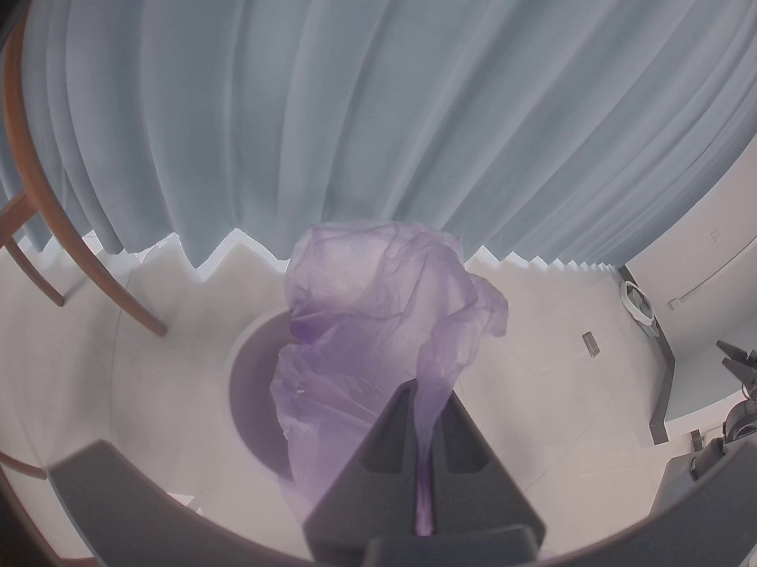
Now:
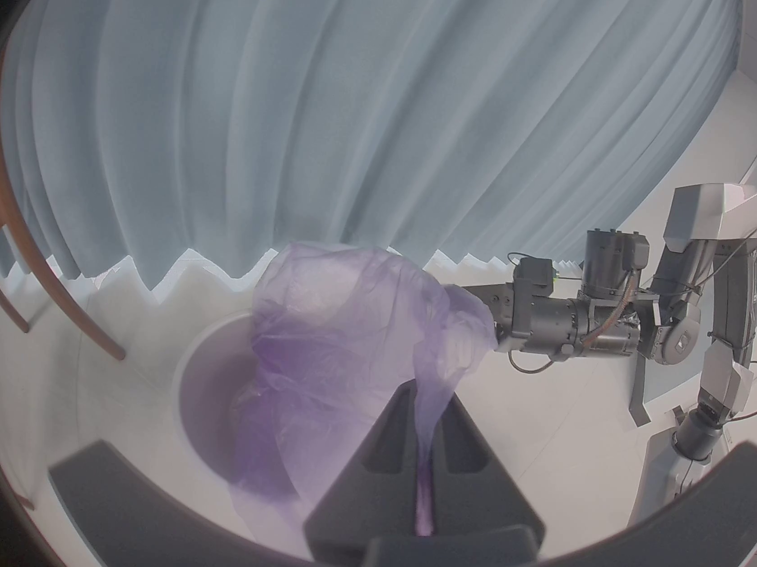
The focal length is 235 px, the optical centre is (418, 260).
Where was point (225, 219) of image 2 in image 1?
[277, 203]
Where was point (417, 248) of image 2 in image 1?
[462, 243]
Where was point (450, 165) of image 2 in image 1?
[505, 160]
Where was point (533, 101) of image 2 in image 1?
[595, 100]
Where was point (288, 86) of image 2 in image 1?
[346, 70]
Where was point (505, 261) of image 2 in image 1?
[547, 261]
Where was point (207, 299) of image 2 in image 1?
[252, 279]
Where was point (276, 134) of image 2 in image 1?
[332, 119]
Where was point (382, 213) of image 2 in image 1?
[433, 205]
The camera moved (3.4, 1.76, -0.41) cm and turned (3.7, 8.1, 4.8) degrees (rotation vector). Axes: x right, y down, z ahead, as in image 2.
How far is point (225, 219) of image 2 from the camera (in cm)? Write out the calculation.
Same point in image 1: (277, 203)
Lens distortion: too large to triangulate
Depth ≈ 34.0 cm
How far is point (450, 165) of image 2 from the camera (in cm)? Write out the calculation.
Same point in image 1: (505, 160)
Lens distortion: too large to triangulate
Depth ≈ 59.6 cm
